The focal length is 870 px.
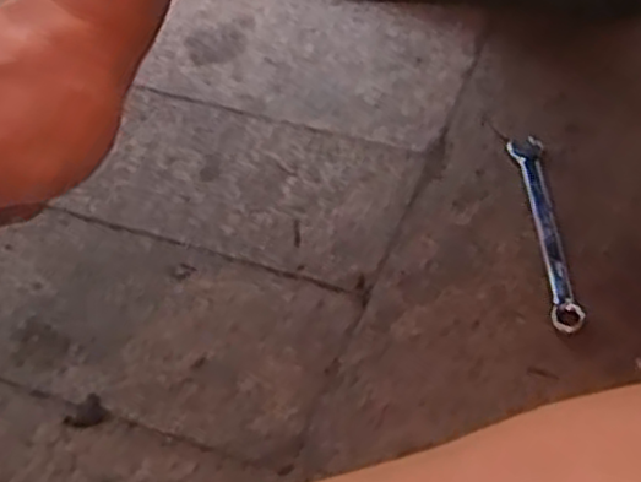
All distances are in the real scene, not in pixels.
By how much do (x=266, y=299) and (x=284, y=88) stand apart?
158 millimetres

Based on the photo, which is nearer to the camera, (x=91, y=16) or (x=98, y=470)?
(x=91, y=16)

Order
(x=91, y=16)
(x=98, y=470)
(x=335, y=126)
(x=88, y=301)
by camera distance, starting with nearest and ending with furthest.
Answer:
1. (x=91, y=16)
2. (x=98, y=470)
3. (x=88, y=301)
4. (x=335, y=126)

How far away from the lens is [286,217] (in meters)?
0.499

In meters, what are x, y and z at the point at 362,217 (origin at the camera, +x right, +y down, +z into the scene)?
(0.024, -0.013, 0.495)

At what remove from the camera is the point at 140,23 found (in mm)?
318

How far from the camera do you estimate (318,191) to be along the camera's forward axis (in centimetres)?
50.9

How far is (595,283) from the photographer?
1.461ft

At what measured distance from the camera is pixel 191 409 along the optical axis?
1.435ft

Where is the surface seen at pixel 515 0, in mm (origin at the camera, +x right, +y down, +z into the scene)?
(135, -167, 590)

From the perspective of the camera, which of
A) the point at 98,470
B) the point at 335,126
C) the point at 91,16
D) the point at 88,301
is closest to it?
the point at 91,16

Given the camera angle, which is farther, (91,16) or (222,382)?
(222,382)

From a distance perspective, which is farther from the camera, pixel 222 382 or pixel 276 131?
pixel 276 131

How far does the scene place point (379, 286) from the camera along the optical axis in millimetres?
466

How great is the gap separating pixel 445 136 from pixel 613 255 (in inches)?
5.06

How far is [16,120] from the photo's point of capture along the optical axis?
28.6cm

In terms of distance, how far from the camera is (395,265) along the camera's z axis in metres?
0.473

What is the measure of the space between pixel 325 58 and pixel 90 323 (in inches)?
8.92

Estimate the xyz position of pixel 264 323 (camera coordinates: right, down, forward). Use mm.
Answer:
(-28, 42, 462)

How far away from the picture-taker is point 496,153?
1.663 ft

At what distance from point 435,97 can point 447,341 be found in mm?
173

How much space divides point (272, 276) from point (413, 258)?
7.6 cm

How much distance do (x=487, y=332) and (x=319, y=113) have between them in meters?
0.185
